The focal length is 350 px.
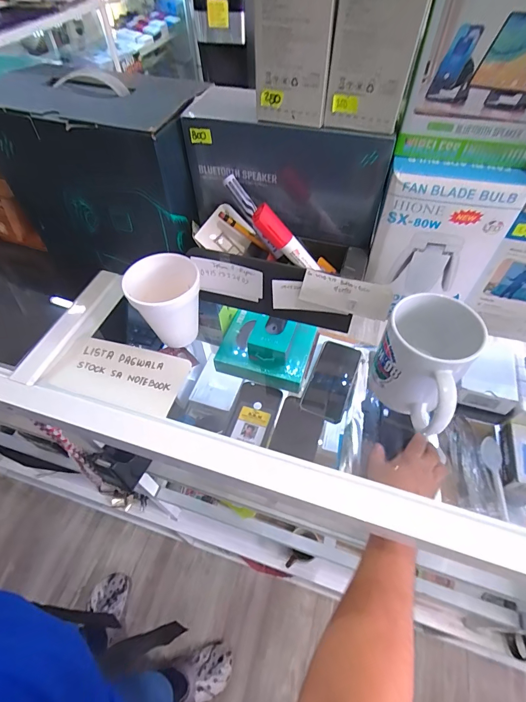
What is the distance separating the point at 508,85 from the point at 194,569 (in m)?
1.35

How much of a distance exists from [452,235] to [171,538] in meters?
1.27

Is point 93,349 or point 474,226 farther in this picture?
point 93,349

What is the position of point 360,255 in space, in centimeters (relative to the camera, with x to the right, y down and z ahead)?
(10.4, -10.3, 37.9)

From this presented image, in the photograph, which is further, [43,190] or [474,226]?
[43,190]

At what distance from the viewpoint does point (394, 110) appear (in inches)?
11.14

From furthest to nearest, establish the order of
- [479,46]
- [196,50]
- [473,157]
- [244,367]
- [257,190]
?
[196,50] > [244,367] > [257,190] > [473,157] > [479,46]

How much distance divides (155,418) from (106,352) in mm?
121

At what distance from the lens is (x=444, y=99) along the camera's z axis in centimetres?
26.9

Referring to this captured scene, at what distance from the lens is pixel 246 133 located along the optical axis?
1.108 feet

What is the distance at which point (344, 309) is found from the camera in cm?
38.1

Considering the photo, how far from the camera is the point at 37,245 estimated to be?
516 millimetres

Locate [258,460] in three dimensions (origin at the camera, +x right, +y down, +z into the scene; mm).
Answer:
(-4, 108, 344)

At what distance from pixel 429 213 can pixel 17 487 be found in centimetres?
159.0

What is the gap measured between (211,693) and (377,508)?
3.524 ft

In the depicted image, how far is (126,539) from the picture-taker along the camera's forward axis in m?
1.22

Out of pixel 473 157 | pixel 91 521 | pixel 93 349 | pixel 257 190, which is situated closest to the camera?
pixel 473 157

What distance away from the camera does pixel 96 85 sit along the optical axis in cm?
35.2

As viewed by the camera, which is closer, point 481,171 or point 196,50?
point 481,171

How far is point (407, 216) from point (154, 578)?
1.29 metres

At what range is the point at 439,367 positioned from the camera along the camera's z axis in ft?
0.96

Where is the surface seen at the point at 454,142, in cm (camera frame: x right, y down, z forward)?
(15.8, -17.2, 29.0)

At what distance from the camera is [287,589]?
1.12 meters
